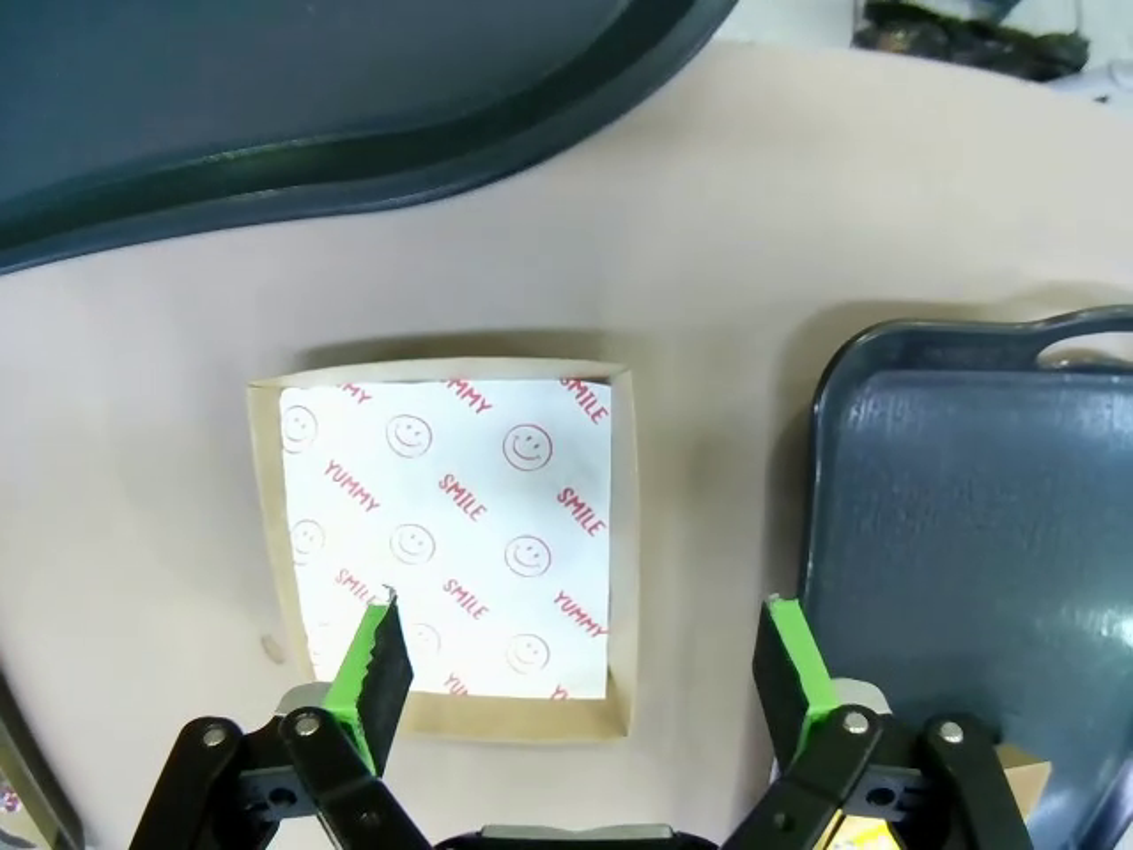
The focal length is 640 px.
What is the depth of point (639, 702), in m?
0.26
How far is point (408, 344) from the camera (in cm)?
22.7
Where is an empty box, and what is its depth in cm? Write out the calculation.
Location: (443, 516)
Opposite edges: (270, 560), (637, 546)
Size in pixels = √((637 - 270)² + (560 - 546)²) = 367 px
Real size ≈ 13.9 cm
Distance = focal length · real size / size in pixels = 640 · 13.9 / 367 = 24.2 cm
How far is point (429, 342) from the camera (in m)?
0.23
